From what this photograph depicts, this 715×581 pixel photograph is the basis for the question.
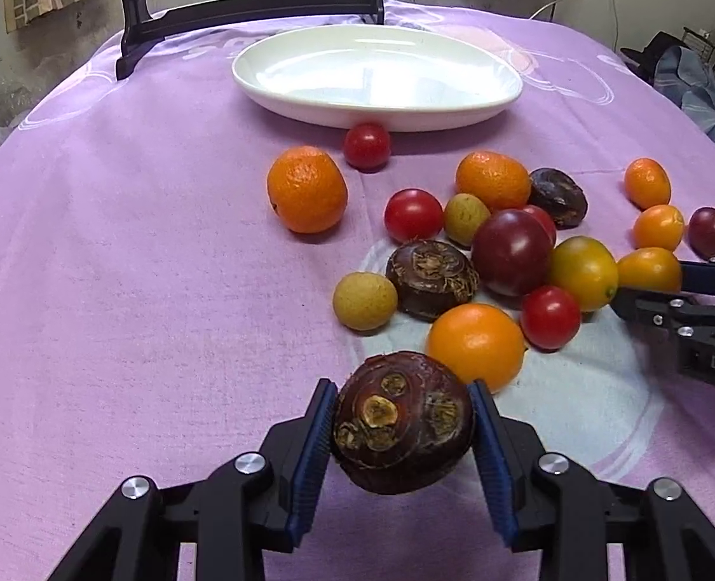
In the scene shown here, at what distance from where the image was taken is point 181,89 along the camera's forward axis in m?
0.33

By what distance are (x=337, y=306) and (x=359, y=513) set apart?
85mm

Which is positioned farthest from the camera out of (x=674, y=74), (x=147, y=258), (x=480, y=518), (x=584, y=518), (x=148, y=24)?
(x=674, y=74)

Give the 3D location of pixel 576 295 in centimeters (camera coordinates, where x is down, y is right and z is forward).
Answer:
(0.2, 10.3, 16.4)

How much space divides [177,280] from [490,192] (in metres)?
0.17

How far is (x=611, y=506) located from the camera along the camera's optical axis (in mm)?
58

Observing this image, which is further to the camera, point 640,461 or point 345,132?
point 345,132

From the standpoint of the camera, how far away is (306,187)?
0.18 m

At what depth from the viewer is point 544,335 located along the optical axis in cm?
15.6

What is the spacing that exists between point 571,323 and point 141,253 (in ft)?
0.74

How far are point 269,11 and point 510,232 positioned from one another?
48.1cm

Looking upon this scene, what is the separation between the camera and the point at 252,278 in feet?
0.63

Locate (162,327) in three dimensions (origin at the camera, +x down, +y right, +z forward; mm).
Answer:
(17, -95, 172)

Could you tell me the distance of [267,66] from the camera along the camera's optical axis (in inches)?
12.96

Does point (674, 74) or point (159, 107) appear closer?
point (159, 107)

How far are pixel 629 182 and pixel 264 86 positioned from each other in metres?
0.32

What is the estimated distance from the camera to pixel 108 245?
20.2 centimetres

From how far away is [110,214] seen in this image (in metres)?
0.22

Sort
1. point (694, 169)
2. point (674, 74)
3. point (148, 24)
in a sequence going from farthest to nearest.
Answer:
point (674, 74) > point (148, 24) > point (694, 169)

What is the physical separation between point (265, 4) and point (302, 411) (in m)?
0.52

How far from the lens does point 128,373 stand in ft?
0.51

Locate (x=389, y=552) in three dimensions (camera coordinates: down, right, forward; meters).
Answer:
(0.093, 0.009, 0.117)

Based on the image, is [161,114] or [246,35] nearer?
[161,114]
